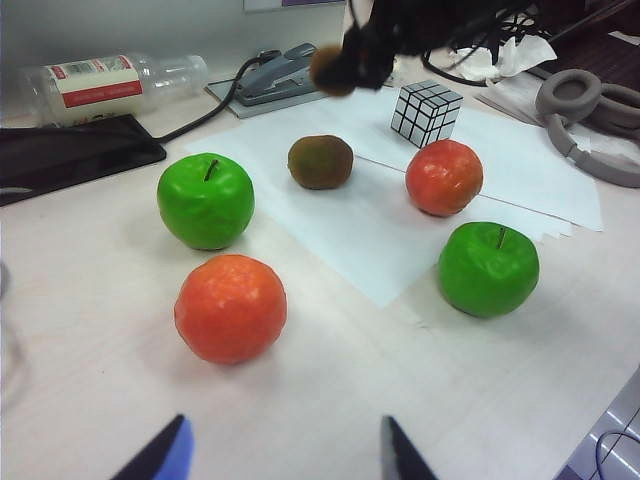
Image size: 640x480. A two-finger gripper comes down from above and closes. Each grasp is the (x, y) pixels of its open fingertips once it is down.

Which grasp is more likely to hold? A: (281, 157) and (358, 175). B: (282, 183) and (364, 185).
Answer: A

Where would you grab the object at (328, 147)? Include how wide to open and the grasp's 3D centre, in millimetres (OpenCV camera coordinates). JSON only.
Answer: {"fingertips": [[281, 171], [355, 162]], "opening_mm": 86, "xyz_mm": [-10, -81, 491]}

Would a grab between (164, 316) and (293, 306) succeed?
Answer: Yes

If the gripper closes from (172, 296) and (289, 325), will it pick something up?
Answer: Yes

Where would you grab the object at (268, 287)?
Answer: [[162, 315], [295, 308]]

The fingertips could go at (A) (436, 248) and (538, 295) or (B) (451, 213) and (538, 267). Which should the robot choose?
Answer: A

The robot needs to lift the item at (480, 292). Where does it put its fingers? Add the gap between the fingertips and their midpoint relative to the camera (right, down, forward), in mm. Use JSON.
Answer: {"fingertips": [[437, 245], [538, 298]], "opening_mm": 90, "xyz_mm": [132, 25, 382]}

